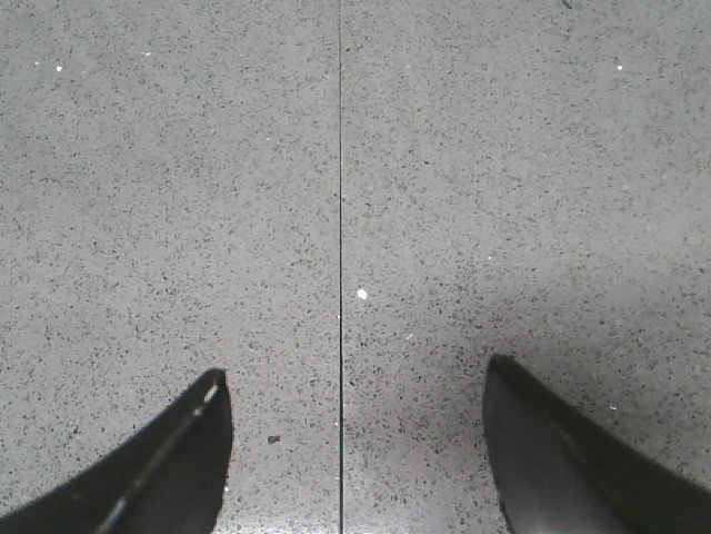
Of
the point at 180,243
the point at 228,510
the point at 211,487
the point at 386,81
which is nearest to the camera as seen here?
the point at 211,487

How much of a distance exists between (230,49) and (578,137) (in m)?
0.27

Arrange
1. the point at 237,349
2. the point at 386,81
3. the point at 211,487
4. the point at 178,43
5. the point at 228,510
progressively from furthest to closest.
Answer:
the point at 178,43 → the point at 386,81 → the point at 237,349 → the point at 228,510 → the point at 211,487

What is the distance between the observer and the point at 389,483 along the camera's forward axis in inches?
12.15

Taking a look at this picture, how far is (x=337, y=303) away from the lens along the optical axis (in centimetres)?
34.8

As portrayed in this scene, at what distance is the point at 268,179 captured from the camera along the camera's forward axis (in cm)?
38.6

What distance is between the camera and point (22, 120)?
433 mm

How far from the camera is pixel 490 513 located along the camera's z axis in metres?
0.30

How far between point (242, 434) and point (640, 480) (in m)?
0.29

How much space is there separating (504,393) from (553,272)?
25.7 centimetres

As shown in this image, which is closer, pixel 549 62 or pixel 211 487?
pixel 211 487

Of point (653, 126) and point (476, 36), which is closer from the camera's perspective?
point (653, 126)

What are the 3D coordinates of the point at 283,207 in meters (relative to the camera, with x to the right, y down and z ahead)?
(-0.047, -0.032, 0.377)

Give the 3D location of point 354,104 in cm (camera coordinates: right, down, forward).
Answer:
(0.2, -10.9, 39.9)

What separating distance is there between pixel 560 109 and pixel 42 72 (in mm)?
402

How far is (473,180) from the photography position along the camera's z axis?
0.36 meters

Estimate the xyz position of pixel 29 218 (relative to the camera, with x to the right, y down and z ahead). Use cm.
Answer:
(-23.3, -2.6, 40.0)

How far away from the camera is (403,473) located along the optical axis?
0.31 metres

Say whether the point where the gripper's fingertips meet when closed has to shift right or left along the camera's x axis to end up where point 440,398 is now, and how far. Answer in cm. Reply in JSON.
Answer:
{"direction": "right", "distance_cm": 4.9}

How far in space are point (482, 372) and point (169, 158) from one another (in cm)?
26.5

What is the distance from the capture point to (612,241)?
0.34 meters

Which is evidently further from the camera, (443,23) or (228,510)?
(443,23)

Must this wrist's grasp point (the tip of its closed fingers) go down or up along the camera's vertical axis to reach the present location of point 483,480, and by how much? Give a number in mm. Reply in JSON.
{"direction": "down", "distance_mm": 92}

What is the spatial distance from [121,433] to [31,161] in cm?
22.0

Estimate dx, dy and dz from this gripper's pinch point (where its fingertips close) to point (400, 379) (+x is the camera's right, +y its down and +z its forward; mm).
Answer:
(26, 43, 211)

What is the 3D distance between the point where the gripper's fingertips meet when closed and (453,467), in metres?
0.22

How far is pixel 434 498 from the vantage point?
0.994 ft
